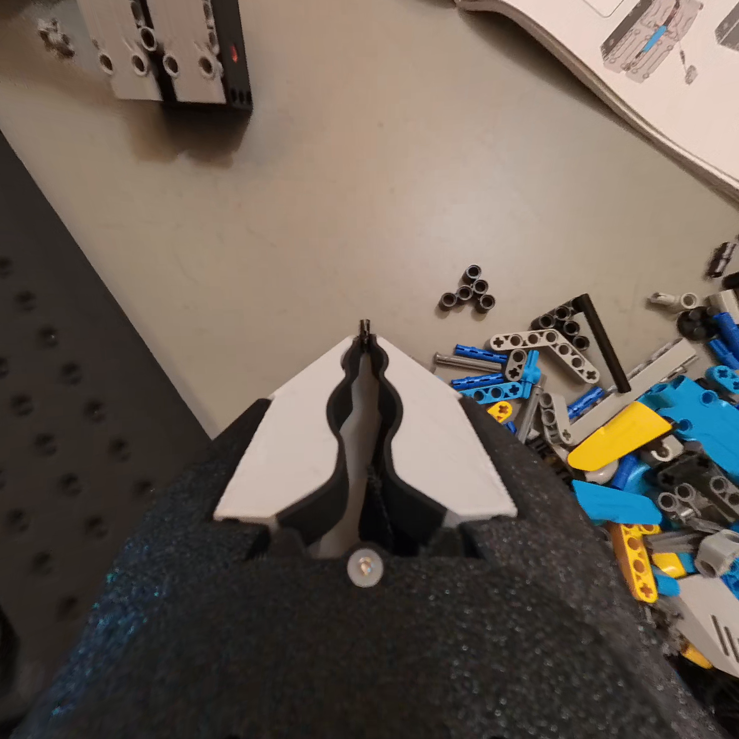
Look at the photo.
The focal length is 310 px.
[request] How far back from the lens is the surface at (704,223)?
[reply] 14.9 centimeters
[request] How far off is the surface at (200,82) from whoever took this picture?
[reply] 14.9 centimeters
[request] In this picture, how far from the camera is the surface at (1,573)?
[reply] 12.8 centimeters
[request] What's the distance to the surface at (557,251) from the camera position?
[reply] 15.3 centimeters
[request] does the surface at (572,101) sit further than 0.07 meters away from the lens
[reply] yes
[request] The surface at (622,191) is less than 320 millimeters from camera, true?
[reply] yes
